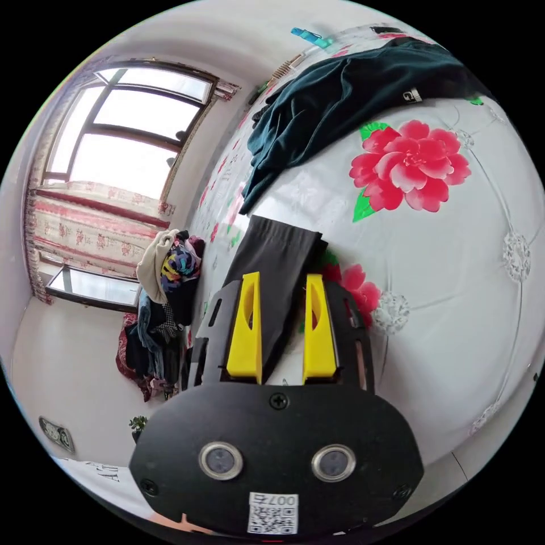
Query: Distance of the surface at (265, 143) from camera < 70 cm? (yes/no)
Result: Yes
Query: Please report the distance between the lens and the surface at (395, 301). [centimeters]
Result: The camera is 11.6 cm from the surface at (395, 301).
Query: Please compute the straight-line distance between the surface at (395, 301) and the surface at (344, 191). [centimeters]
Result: Roughly 14.7 cm in a straight line.
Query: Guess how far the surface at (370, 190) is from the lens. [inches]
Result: 5.9 in, roughly.
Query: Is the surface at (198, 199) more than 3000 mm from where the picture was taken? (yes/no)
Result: No
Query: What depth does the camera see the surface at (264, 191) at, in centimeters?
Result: About 35.7 cm from the camera.
